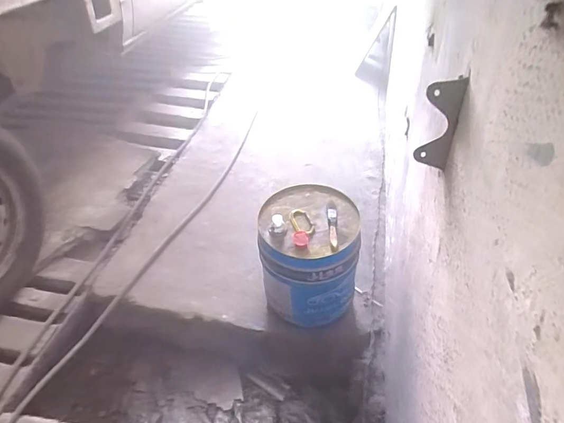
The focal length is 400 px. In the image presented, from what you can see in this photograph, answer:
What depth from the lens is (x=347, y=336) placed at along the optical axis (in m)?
1.19

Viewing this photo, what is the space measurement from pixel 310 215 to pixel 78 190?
3.233 feet

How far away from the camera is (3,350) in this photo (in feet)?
3.76

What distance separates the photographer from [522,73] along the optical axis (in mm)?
347

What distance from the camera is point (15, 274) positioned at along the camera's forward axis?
1.22 meters

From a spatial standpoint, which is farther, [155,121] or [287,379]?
[155,121]

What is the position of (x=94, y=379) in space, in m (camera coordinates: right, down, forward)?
(-0.589, 0.528, 1.248)

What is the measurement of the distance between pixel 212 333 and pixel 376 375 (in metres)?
0.50

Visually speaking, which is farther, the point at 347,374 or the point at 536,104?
the point at 347,374

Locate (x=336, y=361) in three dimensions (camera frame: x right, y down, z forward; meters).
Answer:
(0.168, 0.465, 1.227)

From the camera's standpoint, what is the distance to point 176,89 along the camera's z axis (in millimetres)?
2045

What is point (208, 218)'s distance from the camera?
1518 mm

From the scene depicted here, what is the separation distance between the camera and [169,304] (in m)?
1.22

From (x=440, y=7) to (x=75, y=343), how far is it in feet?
4.16

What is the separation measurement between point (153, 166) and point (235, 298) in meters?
0.75

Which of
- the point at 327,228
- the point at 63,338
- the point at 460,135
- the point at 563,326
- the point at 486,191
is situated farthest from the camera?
the point at 63,338

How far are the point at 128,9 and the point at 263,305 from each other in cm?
124.9

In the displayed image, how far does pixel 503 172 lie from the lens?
1.222 ft

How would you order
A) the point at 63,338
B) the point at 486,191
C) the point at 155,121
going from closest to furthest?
1. the point at 486,191
2. the point at 63,338
3. the point at 155,121

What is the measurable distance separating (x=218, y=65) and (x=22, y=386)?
187.1 cm

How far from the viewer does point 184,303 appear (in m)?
1.22

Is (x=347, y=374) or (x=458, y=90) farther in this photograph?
(x=347, y=374)

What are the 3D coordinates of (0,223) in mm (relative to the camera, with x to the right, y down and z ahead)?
(-830, 35, 1172)
